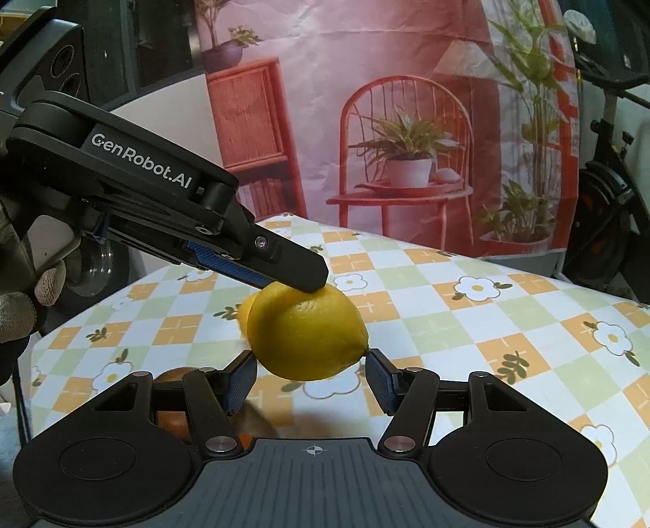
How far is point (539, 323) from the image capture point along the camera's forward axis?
242 mm

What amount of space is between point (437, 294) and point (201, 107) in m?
1.08

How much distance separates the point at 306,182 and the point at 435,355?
68.0 centimetres

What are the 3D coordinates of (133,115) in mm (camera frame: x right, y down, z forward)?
(-726, -690, 943)

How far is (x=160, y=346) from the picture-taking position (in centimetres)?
30.5

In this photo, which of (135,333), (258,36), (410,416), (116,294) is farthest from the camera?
(258,36)

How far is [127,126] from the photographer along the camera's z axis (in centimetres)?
6.5

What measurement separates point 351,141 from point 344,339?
2.491ft

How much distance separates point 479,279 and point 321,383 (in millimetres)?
235

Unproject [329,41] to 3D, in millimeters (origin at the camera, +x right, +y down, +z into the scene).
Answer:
(49, -643, 612)

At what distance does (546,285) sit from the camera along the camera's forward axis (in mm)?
293

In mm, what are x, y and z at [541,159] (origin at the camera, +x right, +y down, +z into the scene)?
(774, -418, 737)

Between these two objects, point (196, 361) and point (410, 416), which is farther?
point (196, 361)

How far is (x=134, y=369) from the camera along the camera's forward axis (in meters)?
0.28

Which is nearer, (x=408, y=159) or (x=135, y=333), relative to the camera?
(x=135, y=333)

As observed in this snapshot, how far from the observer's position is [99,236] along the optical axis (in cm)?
11.1

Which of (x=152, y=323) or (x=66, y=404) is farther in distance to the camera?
(x=152, y=323)

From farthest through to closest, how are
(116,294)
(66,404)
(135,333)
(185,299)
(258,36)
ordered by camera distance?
(258,36)
(116,294)
(185,299)
(135,333)
(66,404)

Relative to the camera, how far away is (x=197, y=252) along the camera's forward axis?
0.15 metres

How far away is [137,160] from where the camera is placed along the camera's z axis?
7.0 centimetres

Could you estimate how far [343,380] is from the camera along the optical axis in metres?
0.23

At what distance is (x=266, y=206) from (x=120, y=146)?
80.5 centimetres

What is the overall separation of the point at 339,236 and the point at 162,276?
30.8 centimetres
